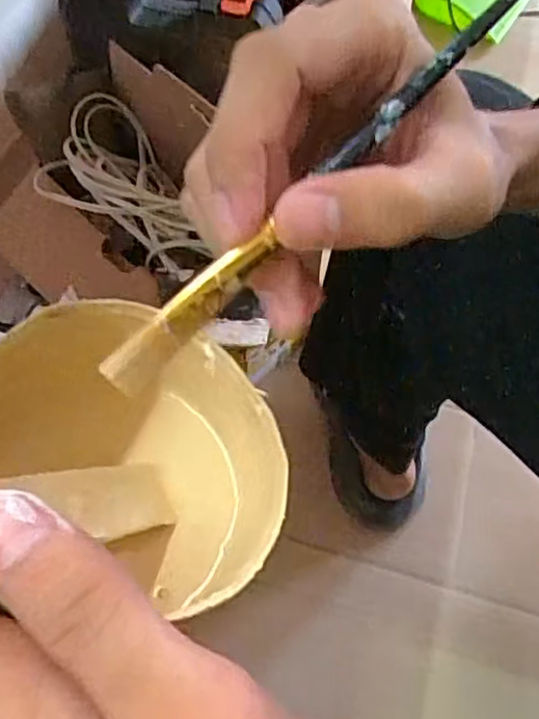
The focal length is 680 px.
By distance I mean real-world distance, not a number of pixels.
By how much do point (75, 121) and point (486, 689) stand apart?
0.768 metres

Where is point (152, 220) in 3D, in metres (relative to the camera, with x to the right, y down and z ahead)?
(-0.132, -0.160, 0.777)

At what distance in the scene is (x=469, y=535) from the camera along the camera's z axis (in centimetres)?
74.9

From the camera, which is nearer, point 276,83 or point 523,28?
point 276,83

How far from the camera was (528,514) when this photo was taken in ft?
2.456

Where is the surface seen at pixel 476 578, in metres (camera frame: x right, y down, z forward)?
(0.216, 0.222, 0.737)

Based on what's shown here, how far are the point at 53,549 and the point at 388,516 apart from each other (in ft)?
2.095

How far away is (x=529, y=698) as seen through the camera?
0.684 metres

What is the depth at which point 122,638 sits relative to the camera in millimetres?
137

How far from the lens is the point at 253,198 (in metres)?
0.154

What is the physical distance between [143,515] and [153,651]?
6.2 cm

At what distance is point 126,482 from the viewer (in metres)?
0.201

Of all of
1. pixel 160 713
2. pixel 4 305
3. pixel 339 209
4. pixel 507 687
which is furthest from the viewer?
pixel 4 305

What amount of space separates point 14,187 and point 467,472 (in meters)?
0.638

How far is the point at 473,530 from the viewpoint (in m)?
0.750

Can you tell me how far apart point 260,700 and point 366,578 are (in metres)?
0.627

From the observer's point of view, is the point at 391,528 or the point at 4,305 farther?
the point at 4,305

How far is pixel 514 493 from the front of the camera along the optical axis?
0.754m

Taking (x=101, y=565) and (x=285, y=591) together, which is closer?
(x=101, y=565)

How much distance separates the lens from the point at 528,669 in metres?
0.697

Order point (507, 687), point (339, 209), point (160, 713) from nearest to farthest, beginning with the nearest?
point (160, 713) → point (339, 209) → point (507, 687)

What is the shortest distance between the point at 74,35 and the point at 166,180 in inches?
8.57

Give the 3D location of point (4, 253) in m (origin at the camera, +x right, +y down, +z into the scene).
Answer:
(-0.329, -0.137, 0.875)
